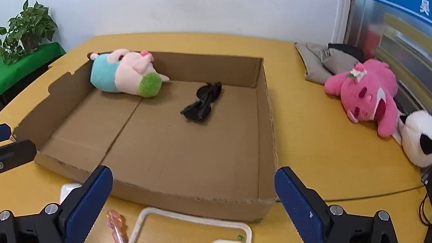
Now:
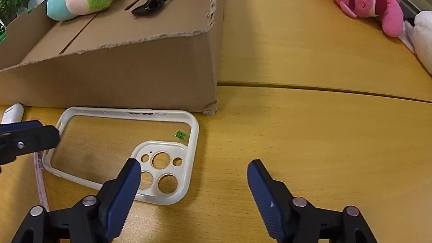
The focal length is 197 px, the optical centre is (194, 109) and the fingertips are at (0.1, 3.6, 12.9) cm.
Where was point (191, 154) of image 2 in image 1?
out of view
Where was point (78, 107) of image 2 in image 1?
[154, 208]
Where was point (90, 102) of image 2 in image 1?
[164, 206]
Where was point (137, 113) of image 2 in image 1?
[207, 221]
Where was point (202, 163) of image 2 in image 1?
out of view
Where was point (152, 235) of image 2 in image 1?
out of view
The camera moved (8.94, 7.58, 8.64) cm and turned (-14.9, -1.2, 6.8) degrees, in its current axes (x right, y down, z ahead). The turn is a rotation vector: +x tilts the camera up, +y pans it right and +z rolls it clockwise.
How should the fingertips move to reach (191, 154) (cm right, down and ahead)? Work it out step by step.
In image 1: out of view, so can't triangulate
Depth by eye ≈ 14.1 cm
Right of the camera = (x − centre x) × depth / focal length = (191 − 194) × 14.1 / 197 = -0.2 cm
Down from the camera = (y − centre y) × depth / focal length = (154 − 109) × 14.1 / 197 = 3.2 cm
From the fingertips = (right, down, depth) − fingertips = (-0.2, 3.2, 14.1) − (0.1, 3.6, 12.9) = (-0.3, -0.4, 1.2) cm
Between the fingers? maybe
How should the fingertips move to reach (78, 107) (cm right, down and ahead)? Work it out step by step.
In image 1: (154, 208)
Lens distortion: too large to triangulate
Depth by eye ≈ 18.0 cm
Right of the camera ≈ -12.1 cm
Down from the camera ≈ -0.2 cm
From the fingertips = (right, down, depth) − fingertips = (-12.1, -0.2, 18.0) − (0.1, 3.6, 12.9) = (-12.2, -3.8, 5.1) cm
Between the fingers? no
